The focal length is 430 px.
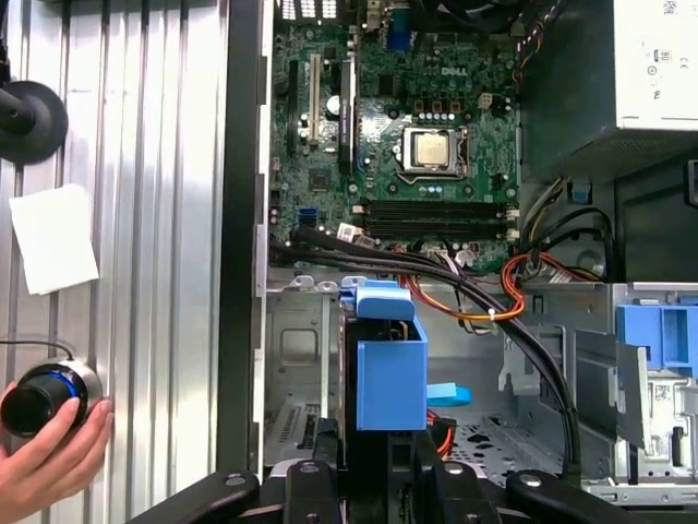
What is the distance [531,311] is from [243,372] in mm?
268

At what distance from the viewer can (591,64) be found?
31.7cm

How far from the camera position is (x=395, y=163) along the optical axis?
0.423 meters

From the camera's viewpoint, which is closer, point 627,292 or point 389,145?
point 627,292

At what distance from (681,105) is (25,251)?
567 mm

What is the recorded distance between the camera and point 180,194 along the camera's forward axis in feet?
1.419

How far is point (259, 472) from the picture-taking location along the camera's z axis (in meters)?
0.258

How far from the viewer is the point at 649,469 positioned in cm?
27.6

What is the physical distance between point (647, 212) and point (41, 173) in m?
0.586

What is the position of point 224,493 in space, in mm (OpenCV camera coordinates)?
(-28, 51, 96)

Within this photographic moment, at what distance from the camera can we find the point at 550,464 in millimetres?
323

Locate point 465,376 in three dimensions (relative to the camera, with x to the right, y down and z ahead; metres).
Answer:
(0.116, 0.109, 0.432)

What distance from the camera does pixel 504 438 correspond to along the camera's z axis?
384 millimetres

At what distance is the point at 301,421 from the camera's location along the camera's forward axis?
0.371 m

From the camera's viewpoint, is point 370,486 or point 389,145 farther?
point 389,145

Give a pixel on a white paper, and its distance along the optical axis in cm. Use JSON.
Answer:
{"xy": [53, 239], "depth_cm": 42.1}

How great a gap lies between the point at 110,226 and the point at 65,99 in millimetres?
139

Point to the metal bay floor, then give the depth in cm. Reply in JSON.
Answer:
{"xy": [296, 361], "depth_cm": 42.4}

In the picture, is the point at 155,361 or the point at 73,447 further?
the point at 155,361
